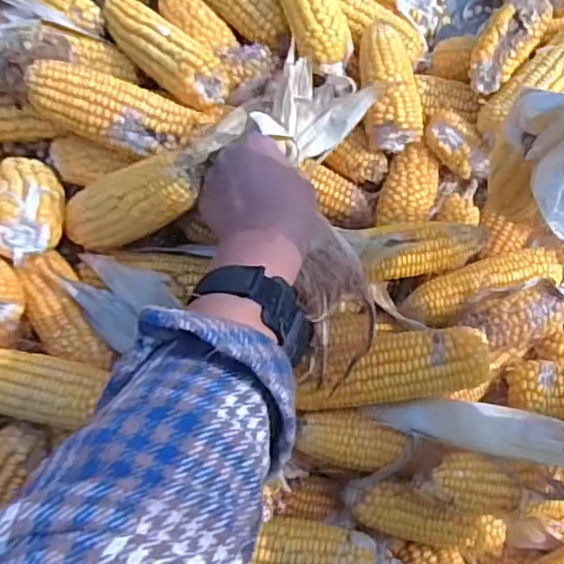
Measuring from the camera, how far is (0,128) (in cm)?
61.8

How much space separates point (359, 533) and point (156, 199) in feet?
0.976

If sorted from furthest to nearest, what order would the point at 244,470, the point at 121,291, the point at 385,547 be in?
the point at 121,291, the point at 385,547, the point at 244,470

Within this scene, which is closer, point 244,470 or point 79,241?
point 244,470

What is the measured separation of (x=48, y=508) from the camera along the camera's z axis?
289mm

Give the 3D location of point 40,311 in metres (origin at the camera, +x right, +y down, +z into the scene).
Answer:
(-0.180, 0.025, 0.570)

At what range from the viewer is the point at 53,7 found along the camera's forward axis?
0.609m

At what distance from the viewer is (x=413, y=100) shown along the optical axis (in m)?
0.536

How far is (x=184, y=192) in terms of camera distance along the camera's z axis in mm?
497

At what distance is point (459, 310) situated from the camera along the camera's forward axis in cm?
50.4

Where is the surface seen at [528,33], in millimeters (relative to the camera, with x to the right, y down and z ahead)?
(222, -222, 541)

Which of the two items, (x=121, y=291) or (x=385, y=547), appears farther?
(x=121, y=291)

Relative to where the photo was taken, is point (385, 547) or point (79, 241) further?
point (79, 241)

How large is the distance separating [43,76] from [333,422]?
1.125 feet

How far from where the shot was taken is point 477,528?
475mm

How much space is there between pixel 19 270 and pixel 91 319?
2.62 inches

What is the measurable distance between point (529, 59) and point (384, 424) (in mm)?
341

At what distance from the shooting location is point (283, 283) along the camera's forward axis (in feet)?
1.374

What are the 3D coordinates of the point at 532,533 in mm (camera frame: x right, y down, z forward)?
(207, 208, 489)

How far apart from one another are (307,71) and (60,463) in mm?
361

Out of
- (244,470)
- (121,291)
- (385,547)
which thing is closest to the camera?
(244,470)

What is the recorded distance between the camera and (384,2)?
1.948ft
